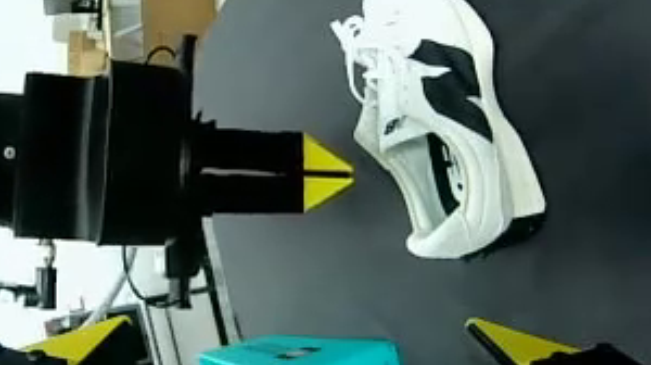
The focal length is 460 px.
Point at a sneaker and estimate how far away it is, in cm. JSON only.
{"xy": [430, 122], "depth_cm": 34.2}
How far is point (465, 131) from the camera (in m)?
0.338
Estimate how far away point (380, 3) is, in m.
0.427
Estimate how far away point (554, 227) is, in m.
0.340
